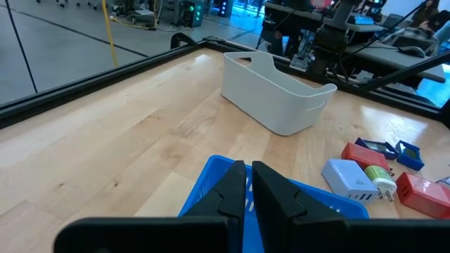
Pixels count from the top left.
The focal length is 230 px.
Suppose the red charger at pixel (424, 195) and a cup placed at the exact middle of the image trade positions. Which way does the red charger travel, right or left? Left.
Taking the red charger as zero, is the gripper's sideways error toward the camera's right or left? Left.
